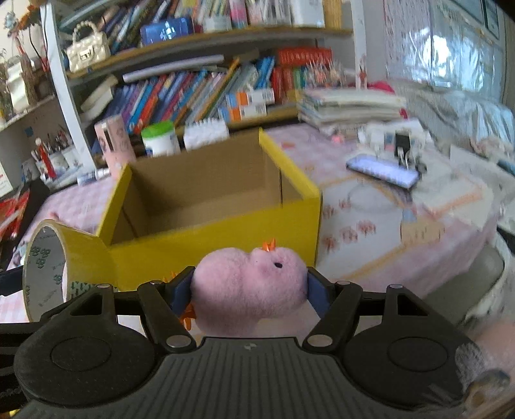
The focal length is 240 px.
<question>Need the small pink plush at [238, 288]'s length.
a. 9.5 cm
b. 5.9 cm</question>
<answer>b. 5.9 cm</answer>
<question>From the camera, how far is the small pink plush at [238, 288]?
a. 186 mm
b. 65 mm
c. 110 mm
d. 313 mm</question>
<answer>c. 110 mm</answer>
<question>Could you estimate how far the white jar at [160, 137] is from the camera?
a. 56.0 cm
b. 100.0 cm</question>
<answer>a. 56.0 cm</answer>
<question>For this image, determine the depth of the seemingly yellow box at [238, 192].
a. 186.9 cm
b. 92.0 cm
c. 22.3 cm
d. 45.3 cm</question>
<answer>d. 45.3 cm</answer>
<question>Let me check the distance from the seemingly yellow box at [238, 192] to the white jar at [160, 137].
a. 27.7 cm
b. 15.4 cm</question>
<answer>a. 27.7 cm</answer>
